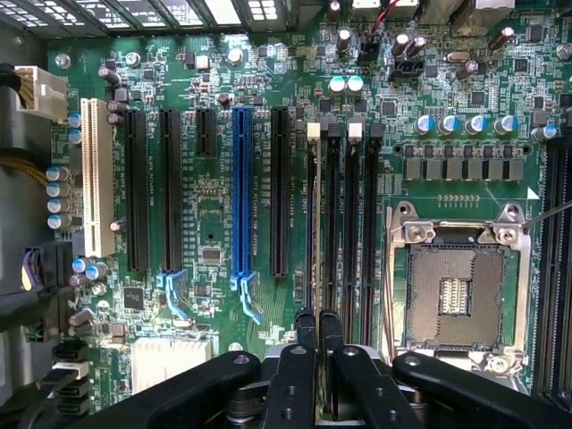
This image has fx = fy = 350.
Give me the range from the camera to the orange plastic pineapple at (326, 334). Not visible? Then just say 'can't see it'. can't see it
distance from camera to the bare processor socket at (454, 290)? Not visible? Then just say 'can't see it'. The bare processor socket at (454, 290) sits about 7.5 inches away.
